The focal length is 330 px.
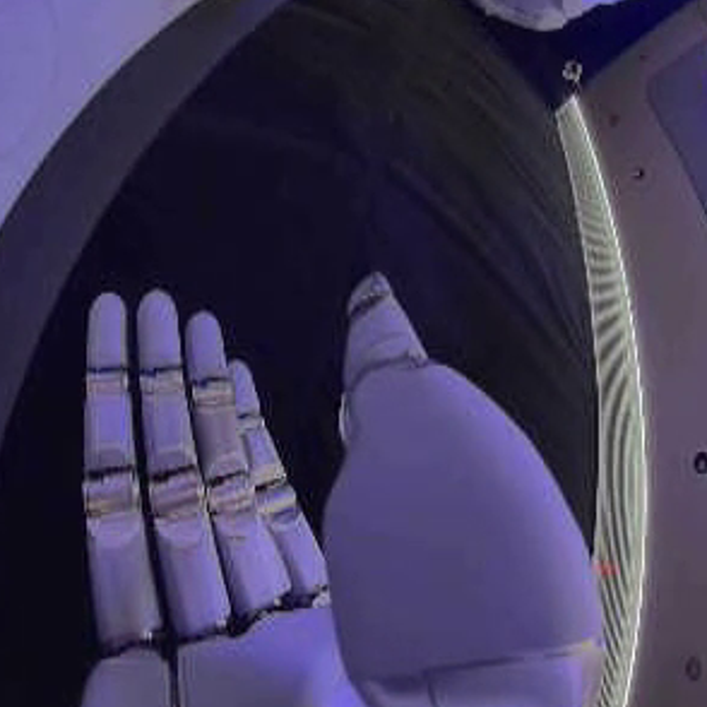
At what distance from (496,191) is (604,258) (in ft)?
2.678

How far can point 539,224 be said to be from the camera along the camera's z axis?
4.050 ft

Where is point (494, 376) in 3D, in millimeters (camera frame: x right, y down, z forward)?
(388, 42, 856)

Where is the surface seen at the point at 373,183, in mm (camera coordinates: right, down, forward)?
(52, -345, 798)

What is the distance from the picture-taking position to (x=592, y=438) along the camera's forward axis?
3.533ft

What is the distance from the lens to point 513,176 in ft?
4.016

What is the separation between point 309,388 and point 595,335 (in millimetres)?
1357

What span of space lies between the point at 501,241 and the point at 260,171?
2.577ft

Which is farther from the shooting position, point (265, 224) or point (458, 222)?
point (458, 222)

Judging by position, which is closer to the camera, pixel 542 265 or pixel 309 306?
pixel 309 306

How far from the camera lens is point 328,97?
803 millimetres

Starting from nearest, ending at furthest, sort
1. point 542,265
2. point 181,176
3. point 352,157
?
point 181,176
point 352,157
point 542,265

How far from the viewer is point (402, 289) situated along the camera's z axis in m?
0.760

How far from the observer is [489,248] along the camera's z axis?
984 millimetres

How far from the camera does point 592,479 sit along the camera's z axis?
1023 millimetres

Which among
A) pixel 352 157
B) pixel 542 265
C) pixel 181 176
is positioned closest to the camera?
pixel 181 176

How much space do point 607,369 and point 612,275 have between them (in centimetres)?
44.7

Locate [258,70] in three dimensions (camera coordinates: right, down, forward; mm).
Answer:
(-231, -587, 717)

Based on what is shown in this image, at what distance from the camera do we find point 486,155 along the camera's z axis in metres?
1.152

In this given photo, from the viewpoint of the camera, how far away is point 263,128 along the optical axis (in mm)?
676

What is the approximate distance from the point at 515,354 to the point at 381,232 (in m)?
0.506

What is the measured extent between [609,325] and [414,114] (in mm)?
1132

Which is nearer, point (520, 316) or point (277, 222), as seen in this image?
point (277, 222)
